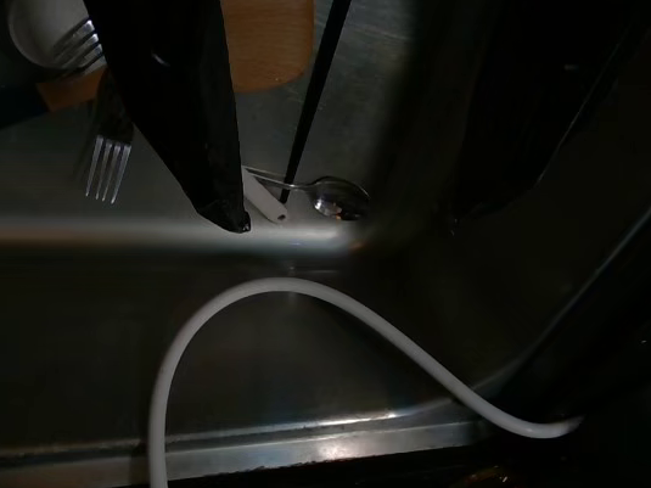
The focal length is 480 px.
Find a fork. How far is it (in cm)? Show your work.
Pixel: (105, 161)
Edge pixels: (93, 135), (132, 140)
Span in the image = √((132 - 93)² + (140 - 135)²) = 39 px
Real span ≈ 2.7 cm
Depth = focal length · real span / span in the image = 480 · 2.7 / 39 = 33.2 cm
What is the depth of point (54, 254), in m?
0.380
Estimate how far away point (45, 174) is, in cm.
35.7
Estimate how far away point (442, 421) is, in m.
0.373
